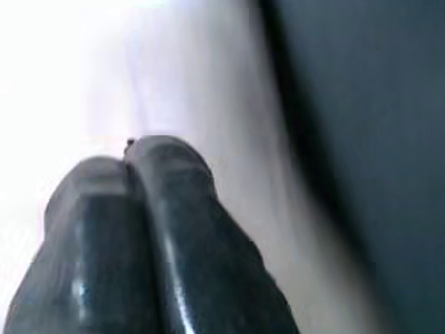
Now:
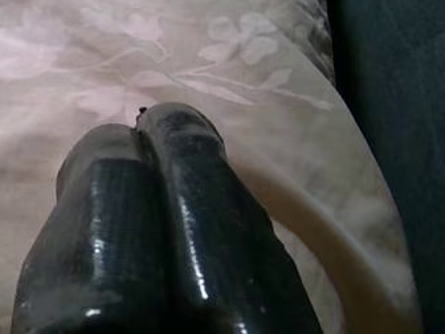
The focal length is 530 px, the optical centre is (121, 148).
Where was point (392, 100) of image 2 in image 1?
[364, 124]
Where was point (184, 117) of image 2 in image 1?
on the gripper
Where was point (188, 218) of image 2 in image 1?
on the gripper
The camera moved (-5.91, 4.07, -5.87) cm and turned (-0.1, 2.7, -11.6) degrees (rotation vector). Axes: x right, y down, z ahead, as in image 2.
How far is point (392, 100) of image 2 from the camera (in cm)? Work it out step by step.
In image 1: (364, 124)
Lens distortion: small
Without the rotation = (364, 124) rotated by (0.1, -2.7, 11.6) degrees = (335, 169)
Shift in y = 169 - 100 = 69 px
Pixels from centre = 169 - 148 = 21 px
Depth = (focal length * move down - pixels from centre * move ahead) / shift = (530 * 4.07 - 21 * (-5.87)) / 69 = (2157.1 - (-123.27)) / 69 = 2280.37 / 69 = 33.0 cm
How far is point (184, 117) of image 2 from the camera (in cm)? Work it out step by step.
In image 1: it moves with the camera, so can't triangulate
Depth by eye: about 8.7 cm
